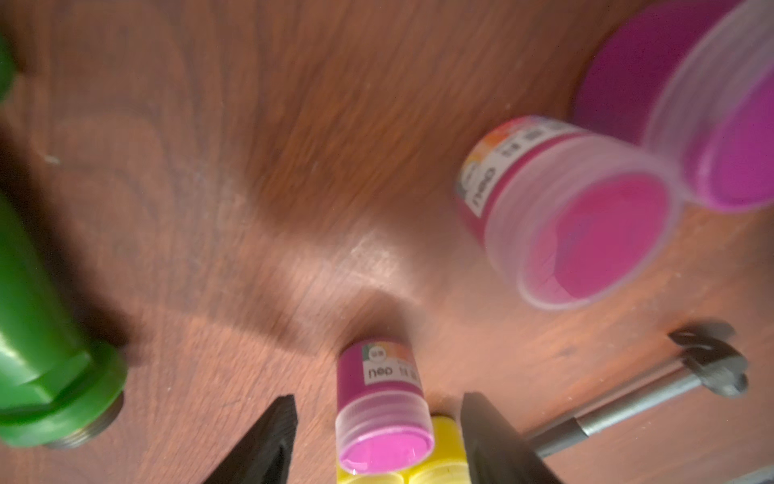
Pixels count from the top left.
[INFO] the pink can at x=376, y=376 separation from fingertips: 0.8 cm.
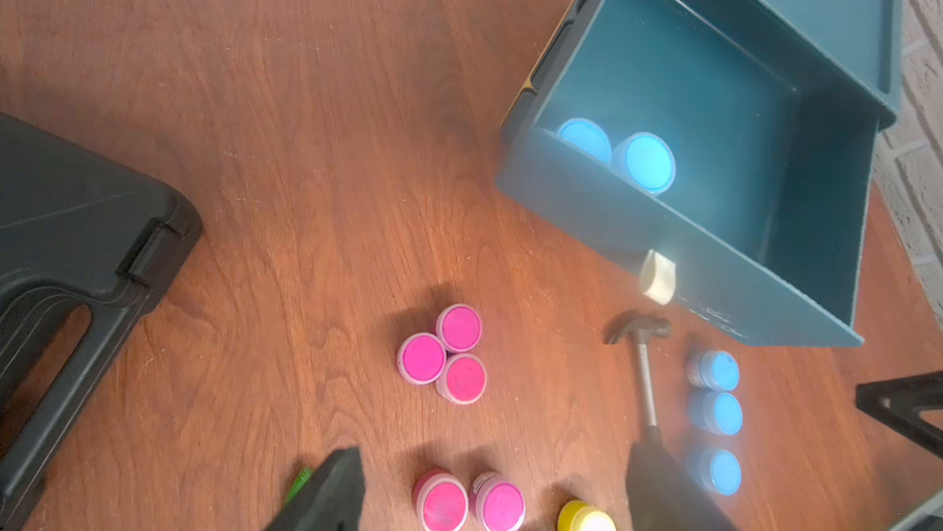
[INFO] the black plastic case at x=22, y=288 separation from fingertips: 27.9 cm.
